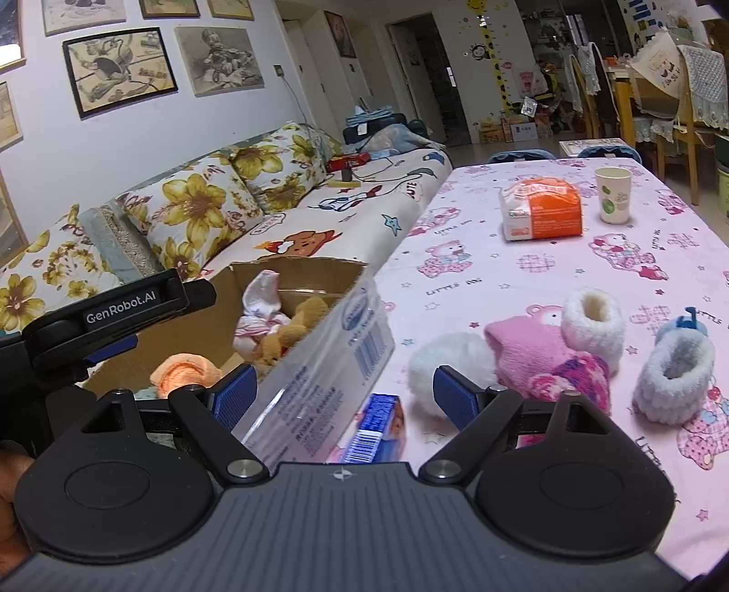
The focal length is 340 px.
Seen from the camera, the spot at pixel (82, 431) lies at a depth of 2.6 inches.
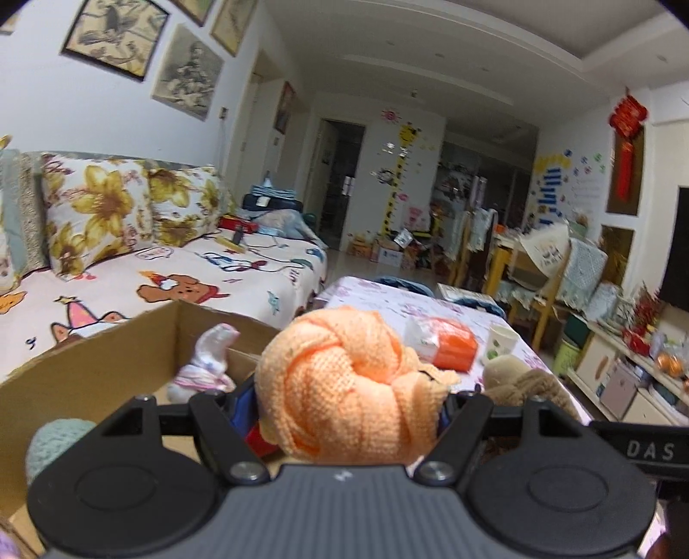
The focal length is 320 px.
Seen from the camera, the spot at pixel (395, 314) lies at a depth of 31.6 inches.
